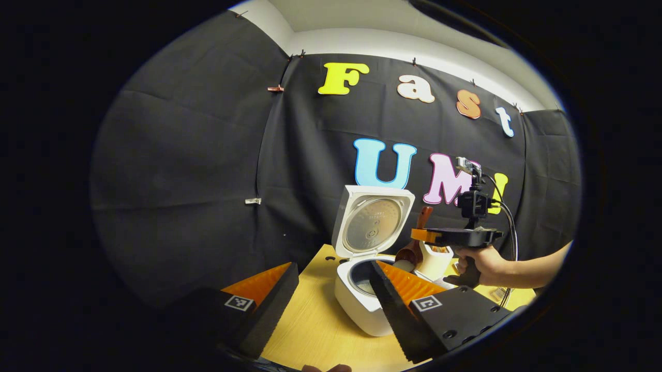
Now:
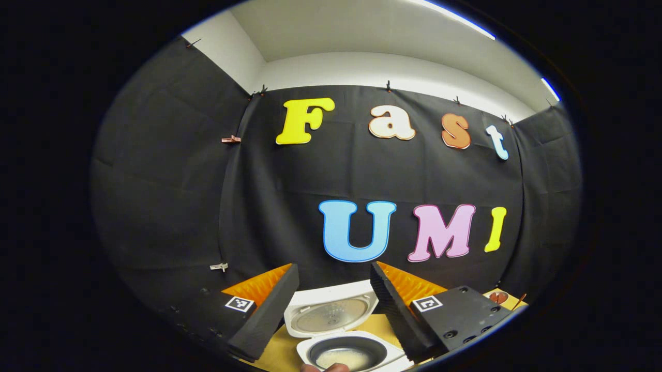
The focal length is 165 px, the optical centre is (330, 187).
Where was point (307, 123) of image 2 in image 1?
[346, 80]
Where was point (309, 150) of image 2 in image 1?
[347, 100]
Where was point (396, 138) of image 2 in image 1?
[419, 100]
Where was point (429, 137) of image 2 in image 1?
[445, 104]
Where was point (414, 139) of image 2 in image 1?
[433, 103]
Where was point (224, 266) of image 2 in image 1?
[258, 201]
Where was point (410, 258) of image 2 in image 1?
[425, 199]
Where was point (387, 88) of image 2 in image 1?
[413, 63]
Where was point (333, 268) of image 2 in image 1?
hidden
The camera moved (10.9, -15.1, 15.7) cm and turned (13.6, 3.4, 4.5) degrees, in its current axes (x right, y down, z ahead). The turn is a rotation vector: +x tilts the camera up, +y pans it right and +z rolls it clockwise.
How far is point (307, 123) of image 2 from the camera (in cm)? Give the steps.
Same point in image 1: (346, 80)
Lens distortion: too large to triangulate
Depth ≈ 78.7 cm
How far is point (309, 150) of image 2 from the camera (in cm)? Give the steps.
Same point in image 1: (347, 100)
Lens distortion: too large to triangulate
Depth ≈ 75.4 cm
